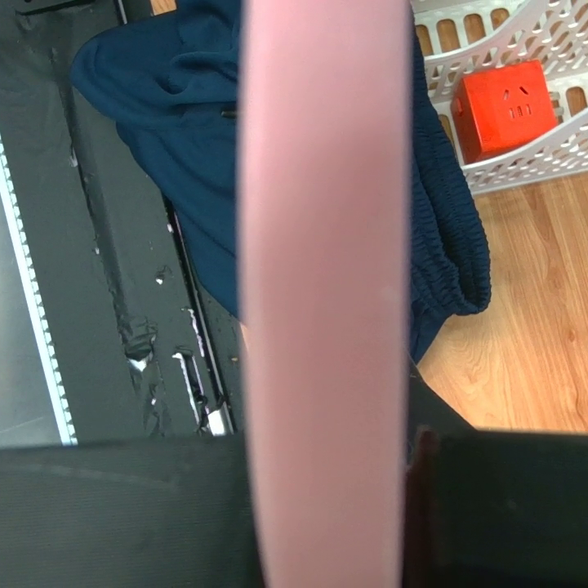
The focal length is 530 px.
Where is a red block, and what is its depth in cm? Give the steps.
Position in the image: (505, 115)
Endpoints: (454, 123), (548, 96)
Size in the image = sqrt((548 - 454)**2 + (123 - 96)**2) = 98 px
True size ~ 7.3 cm
Depth = focal length * true size / size in the image = 530 * 7.3 / 98 = 39.5 cm
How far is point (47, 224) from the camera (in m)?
0.430
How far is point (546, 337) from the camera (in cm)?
43.9
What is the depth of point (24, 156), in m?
0.432
